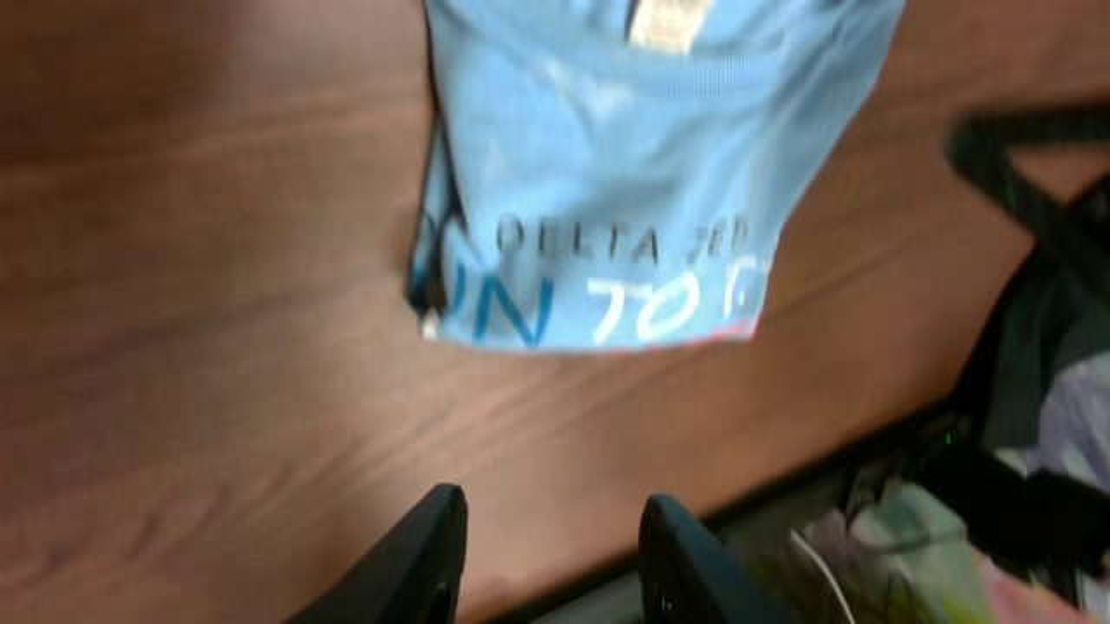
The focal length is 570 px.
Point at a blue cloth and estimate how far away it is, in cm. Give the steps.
Pixel: (630, 156)
Edges: (656, 52), (656, 345)
Size in the image = 345 - 52 = 293 px
Actual size ≈ 13.3 cm
Distance = focal length * actual size / size in the image = 570 * 13.3 / 293 = 25.9 cm
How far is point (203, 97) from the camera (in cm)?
19.2
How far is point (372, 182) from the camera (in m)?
0.229
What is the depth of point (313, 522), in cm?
30.2
